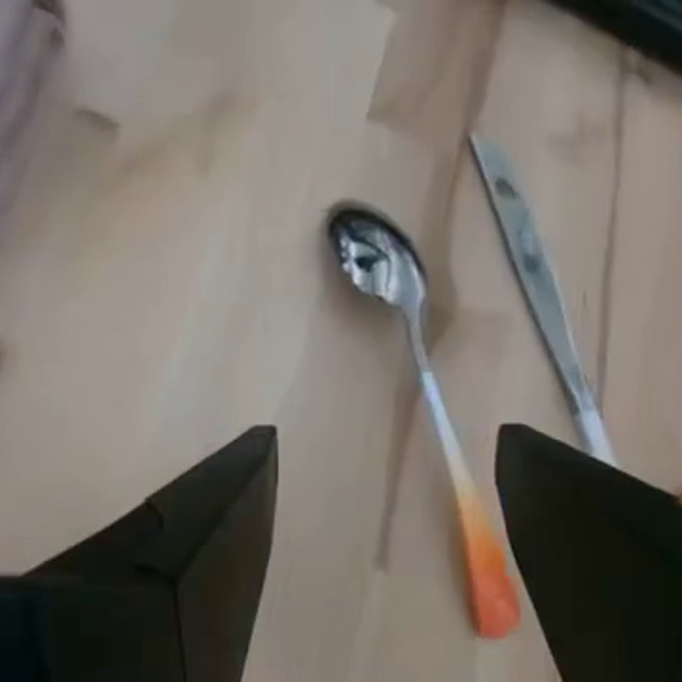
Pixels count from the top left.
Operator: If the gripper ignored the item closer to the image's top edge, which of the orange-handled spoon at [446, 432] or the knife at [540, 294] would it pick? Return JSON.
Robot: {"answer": "the orange-handled spoon"}
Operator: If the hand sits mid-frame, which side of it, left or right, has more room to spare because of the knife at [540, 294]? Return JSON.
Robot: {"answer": "left"}
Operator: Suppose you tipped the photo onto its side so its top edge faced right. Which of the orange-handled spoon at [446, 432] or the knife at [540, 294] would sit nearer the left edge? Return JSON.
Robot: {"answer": "the orange-handled spoon"}
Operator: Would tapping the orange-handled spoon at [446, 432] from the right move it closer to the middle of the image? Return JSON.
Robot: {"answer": "yes"}
